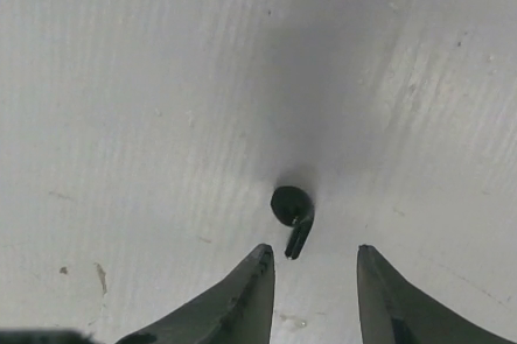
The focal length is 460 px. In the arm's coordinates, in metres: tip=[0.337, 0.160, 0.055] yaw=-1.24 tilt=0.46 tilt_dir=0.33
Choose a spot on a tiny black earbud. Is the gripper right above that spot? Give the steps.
Tiny black earbud: at (291, 204)
Going straight down, the gripper lands at: (316, 209)
Gap right in the image ≈ -0.009 m
Gap up in the image ≈ 0.004 m
Image right, in the arm's axes = (cos(yaw), sin(yaw)) = (cos(-1.24), sin(-1.24)) = (0.325, -0.946)
Image up, in the arm's axes = (-sin(yaw), cos(yaw)) = (0.946, 0.325)
Move = gap right × image right + gap up × image up = -0.009 × (0.325, -0.946) + 0.004 × (0.946, 0.325) = (0.001, 0.010) m
Target = tip + move = (0.337, 0.160) + (0.001, 0.010) = (0.338, 0.170) m
Length of the move = √(0.001² + 0.010²) = 0.010 m
Lined up (within 0.02 m)? 0.010 < 0.02, so yes
